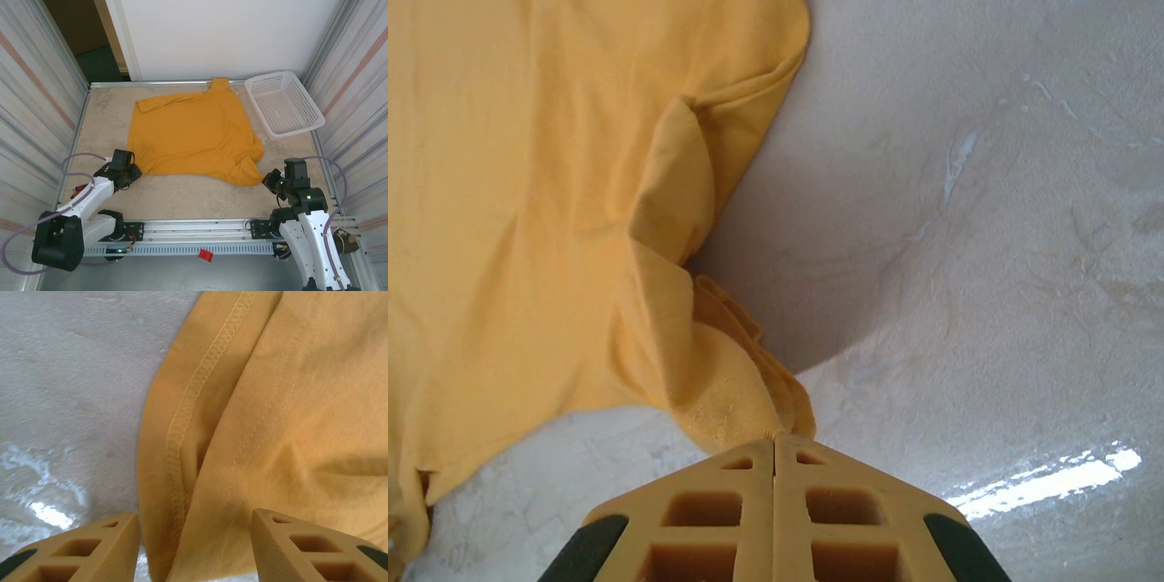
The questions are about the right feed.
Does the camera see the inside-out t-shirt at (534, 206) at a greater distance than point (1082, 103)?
yes
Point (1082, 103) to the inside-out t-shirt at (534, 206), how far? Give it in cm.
29.8 cm
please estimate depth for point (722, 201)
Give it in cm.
23.1 cm
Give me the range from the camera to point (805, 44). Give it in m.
0.198 m
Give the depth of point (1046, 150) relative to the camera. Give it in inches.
6.3 in
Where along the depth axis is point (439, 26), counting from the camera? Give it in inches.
14.1 in
